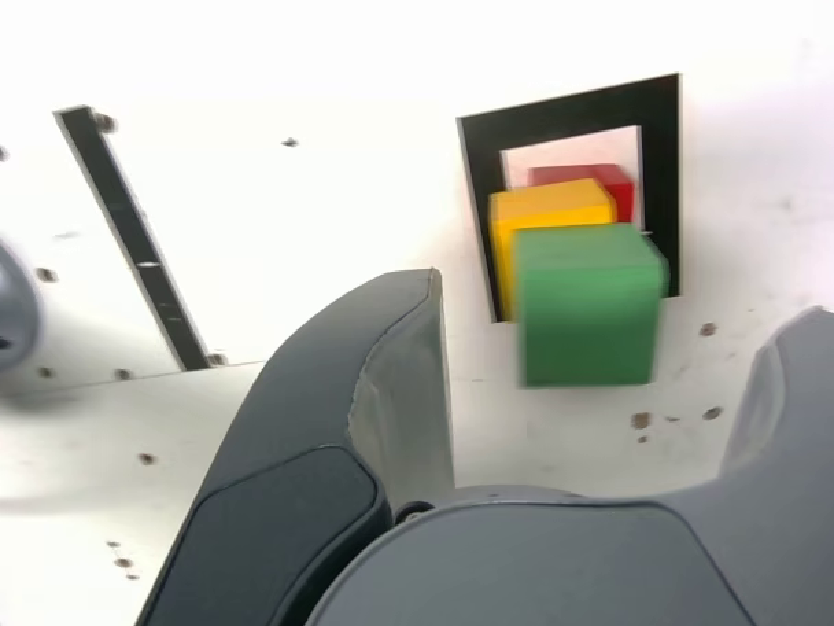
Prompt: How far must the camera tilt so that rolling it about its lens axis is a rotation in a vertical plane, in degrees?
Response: Roughly 63 deg.

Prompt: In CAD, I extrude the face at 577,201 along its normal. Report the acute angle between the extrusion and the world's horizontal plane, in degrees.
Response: Roughly 2 deg.

